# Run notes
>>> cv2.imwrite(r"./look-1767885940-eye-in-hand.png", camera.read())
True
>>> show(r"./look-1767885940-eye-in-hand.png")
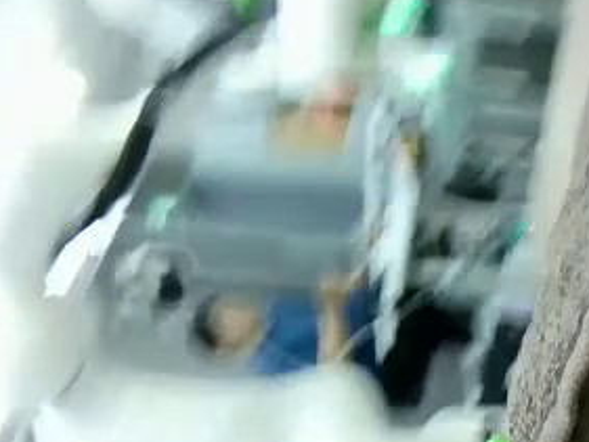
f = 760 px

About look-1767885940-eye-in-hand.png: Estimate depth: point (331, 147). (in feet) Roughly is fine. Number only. 10
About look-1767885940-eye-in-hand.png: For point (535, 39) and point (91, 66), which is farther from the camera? point (91, 66)
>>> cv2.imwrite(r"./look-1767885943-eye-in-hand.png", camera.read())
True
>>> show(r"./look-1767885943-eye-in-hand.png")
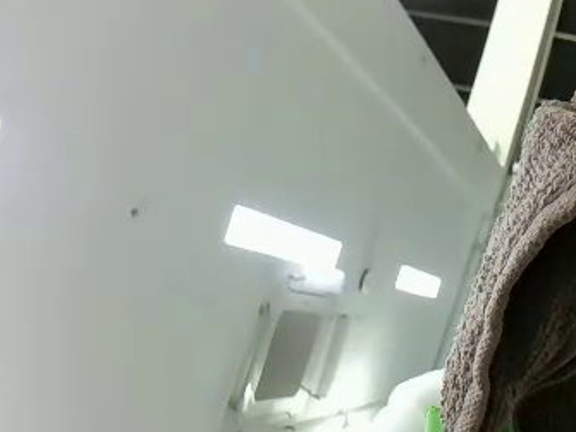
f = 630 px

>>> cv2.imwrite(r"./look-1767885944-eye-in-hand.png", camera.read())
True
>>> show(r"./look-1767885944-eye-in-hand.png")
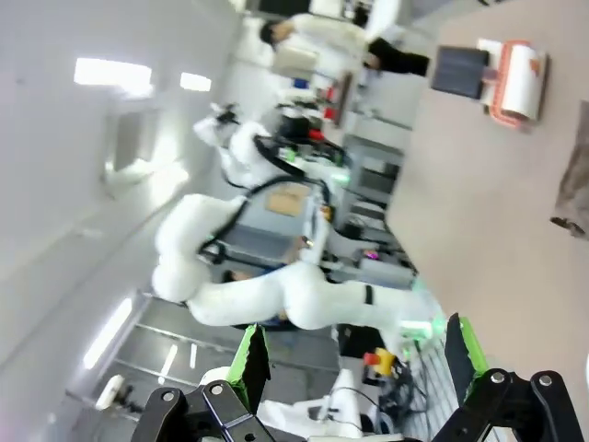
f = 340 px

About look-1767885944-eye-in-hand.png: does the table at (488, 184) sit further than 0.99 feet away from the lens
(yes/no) yes
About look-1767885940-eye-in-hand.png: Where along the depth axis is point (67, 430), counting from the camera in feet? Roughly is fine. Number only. 2
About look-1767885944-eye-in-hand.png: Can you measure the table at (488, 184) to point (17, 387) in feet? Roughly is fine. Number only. 9
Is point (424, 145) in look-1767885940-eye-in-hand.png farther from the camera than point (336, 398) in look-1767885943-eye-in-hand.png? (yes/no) no
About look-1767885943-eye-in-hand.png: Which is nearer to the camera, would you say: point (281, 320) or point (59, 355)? point (59, 355)
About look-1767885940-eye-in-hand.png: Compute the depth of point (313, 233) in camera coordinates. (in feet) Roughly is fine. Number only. 18
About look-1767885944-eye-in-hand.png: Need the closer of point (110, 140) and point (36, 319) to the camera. point (36, 319)
